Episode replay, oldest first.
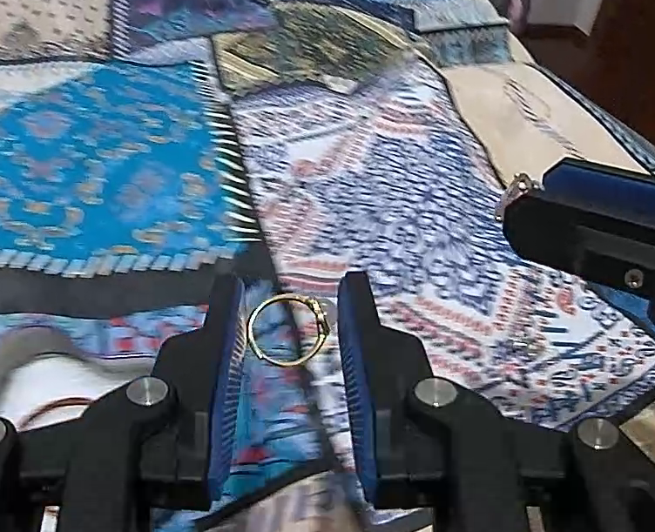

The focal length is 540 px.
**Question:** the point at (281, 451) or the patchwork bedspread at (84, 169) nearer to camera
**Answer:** point at (281, 451)

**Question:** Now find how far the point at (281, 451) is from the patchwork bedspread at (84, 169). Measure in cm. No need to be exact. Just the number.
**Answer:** 22

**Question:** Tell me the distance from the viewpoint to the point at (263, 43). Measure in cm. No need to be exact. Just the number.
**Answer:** 49

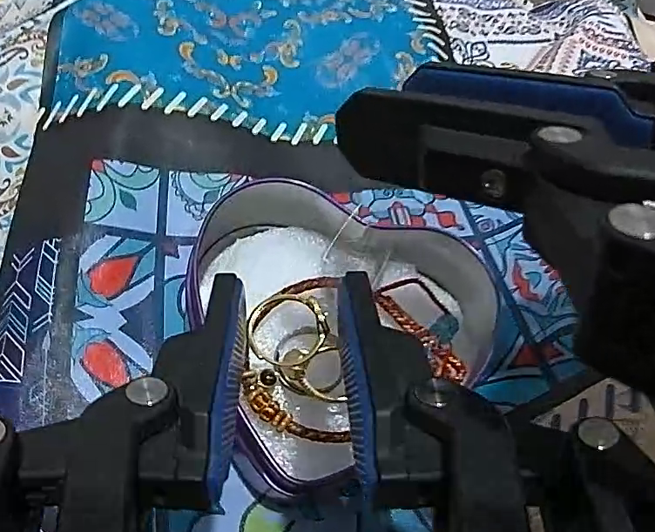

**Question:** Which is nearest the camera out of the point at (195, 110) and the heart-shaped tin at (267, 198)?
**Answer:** heart-shaped tin at (267, 198)

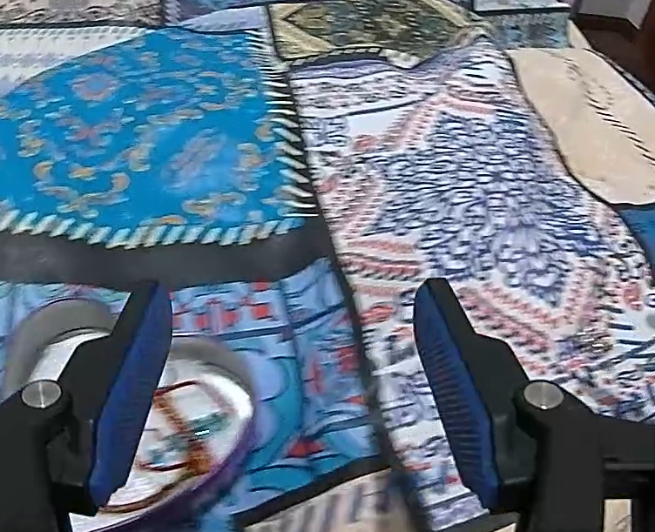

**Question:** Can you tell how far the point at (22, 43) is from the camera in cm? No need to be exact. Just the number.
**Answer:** 46

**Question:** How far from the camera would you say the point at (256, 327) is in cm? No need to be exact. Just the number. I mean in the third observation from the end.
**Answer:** 27

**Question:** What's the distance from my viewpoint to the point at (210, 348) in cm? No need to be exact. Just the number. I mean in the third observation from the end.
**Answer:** 10

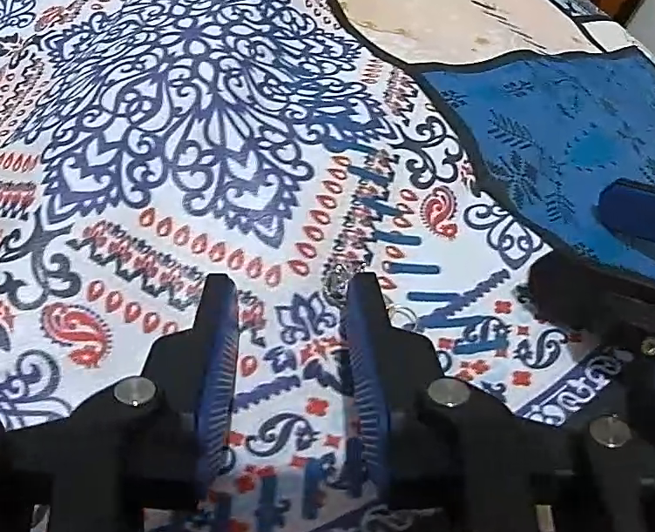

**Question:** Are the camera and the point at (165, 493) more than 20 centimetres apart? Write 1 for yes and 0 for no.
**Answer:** 0

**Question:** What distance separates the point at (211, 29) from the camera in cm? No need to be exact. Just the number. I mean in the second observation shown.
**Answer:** 26

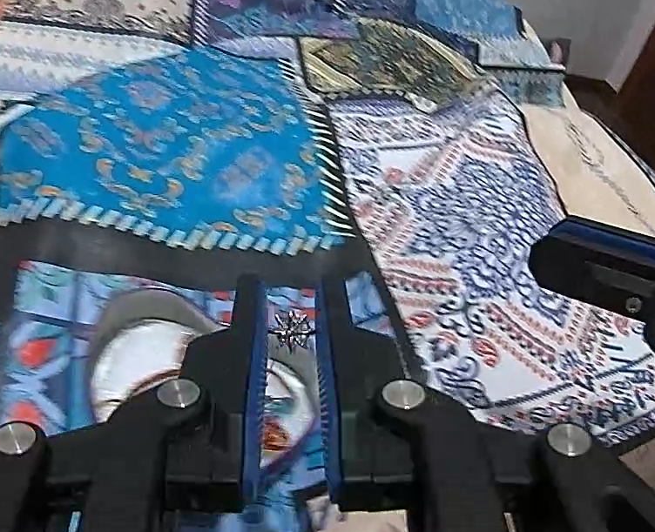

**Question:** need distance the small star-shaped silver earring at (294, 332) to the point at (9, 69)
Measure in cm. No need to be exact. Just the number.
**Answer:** 42

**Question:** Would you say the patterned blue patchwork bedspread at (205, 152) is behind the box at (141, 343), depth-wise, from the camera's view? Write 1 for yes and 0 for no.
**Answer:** 1

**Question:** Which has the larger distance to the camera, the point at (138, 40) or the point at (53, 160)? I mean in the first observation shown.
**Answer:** point at (138, 40)

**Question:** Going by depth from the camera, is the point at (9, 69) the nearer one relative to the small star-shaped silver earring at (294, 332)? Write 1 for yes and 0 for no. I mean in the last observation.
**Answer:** 0

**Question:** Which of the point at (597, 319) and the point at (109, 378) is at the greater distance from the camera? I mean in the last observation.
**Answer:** point at (597, 319)

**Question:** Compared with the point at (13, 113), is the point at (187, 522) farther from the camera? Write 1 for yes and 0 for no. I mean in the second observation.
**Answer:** 0

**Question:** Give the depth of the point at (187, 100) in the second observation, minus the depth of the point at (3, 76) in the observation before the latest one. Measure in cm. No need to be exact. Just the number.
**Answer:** 4

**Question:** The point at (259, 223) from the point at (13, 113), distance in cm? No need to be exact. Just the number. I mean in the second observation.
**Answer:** 13

